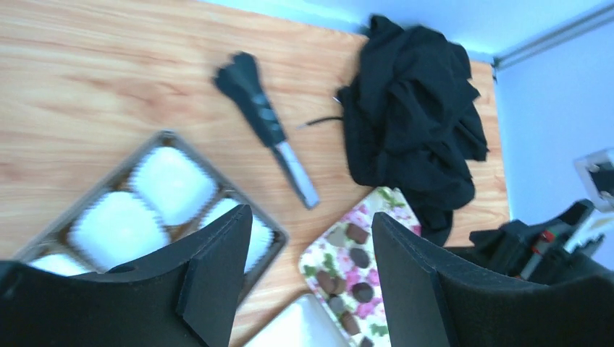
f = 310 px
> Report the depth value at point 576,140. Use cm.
61.6 cm
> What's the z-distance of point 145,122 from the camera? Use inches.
15.1 in
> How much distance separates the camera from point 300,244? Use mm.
451 mm
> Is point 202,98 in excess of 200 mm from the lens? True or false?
True
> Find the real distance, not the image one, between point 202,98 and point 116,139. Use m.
0.116 m
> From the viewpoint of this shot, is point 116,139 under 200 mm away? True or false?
False
